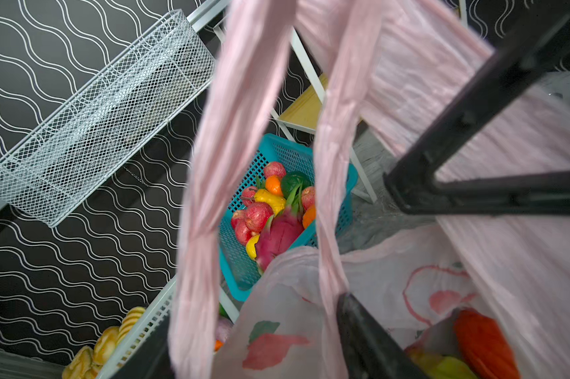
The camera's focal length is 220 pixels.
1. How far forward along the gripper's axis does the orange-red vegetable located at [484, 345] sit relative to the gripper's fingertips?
about 4.8 centimetres
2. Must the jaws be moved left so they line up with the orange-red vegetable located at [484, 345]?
no
